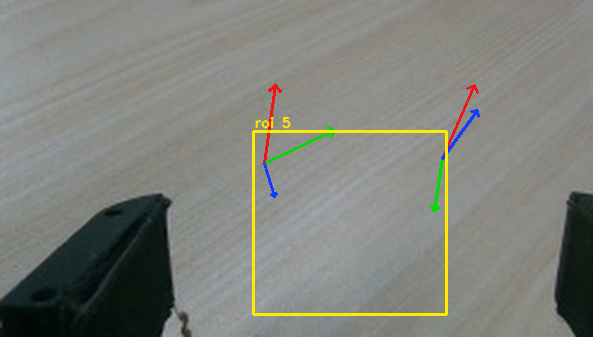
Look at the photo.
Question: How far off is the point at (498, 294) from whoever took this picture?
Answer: It's about 14.9cm away.

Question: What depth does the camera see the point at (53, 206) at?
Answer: Its depth is about 15.0cm.

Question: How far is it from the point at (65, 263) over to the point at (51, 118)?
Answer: Roughly 11.2cm in a straight line.

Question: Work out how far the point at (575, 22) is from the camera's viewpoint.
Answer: 23.9cm, roughly.

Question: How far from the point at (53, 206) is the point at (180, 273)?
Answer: I'd say 4.2cm.

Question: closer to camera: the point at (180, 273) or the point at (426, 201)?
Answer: The nearer one is the point at (180, 273).

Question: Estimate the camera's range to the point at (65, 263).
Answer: Somewhere near 7.1cm.

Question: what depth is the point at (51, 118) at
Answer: The camera is 16.9cm from the point at (51, 118).

